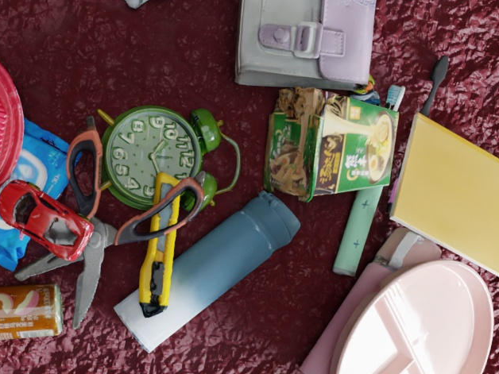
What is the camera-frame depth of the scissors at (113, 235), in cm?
74.7
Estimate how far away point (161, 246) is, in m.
0.75
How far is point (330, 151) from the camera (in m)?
0.73
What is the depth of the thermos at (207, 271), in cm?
79.6
